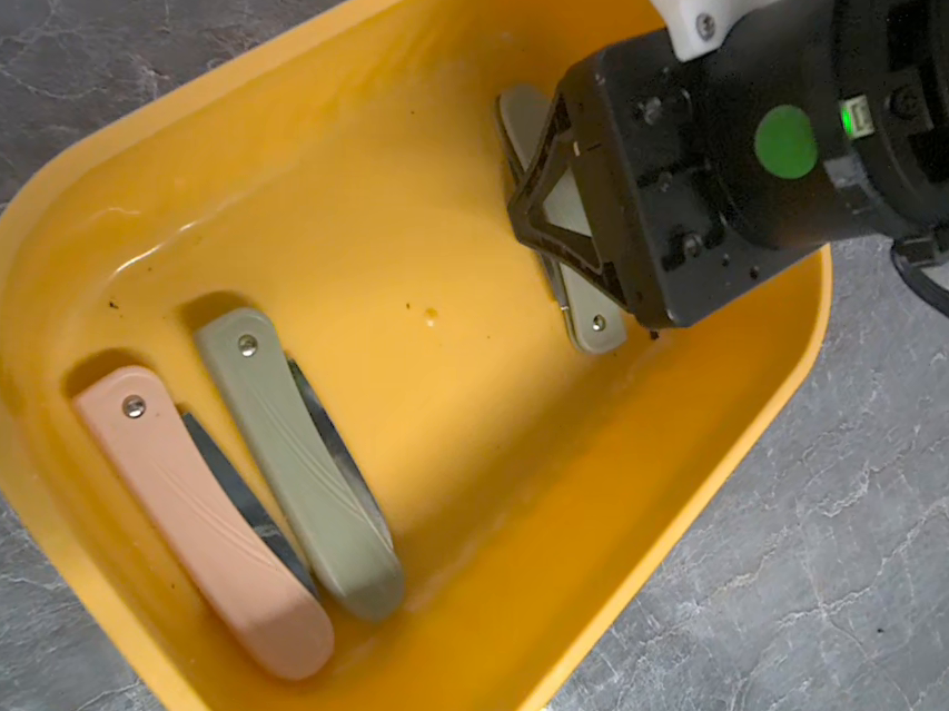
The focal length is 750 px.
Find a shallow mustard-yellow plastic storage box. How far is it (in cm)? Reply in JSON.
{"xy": [304, 188], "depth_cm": 24.0}
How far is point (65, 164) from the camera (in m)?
0.150
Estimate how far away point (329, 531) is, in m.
0.224
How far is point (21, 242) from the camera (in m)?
0.144
